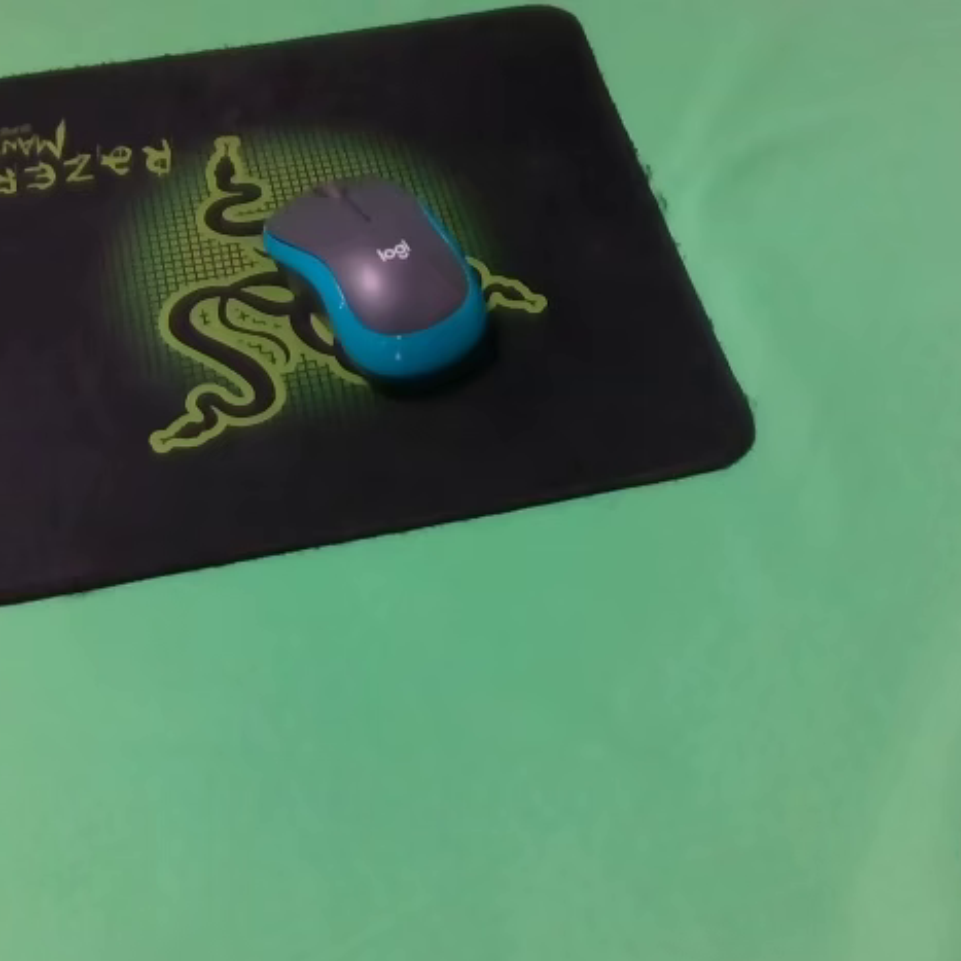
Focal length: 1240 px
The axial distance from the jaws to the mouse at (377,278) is 31 centimetres.
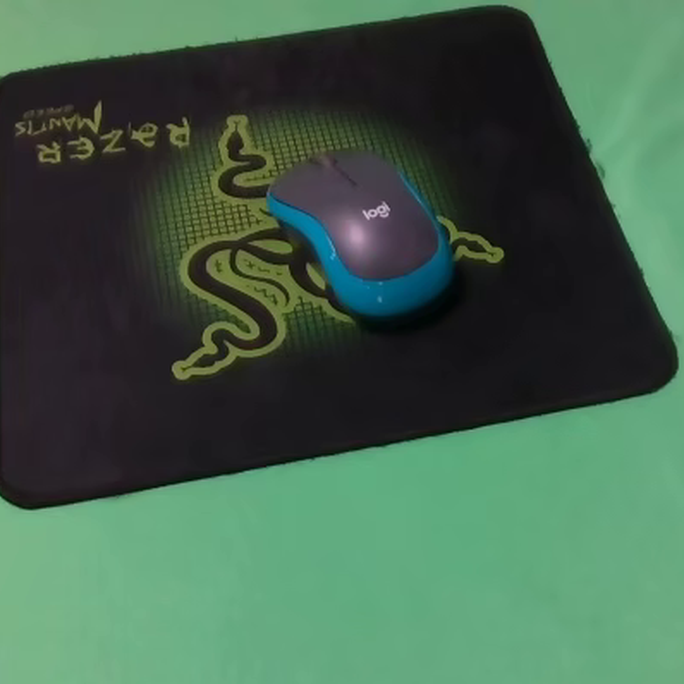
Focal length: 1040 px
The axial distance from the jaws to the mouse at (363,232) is 31 centimetres.
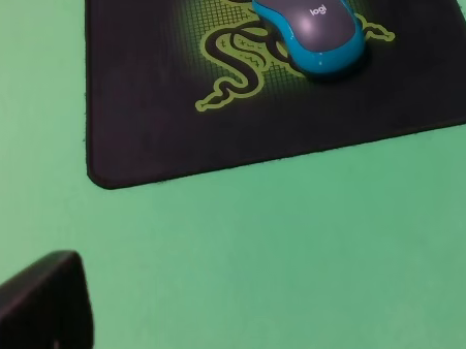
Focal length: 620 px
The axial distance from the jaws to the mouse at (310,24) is 31 centimetres.
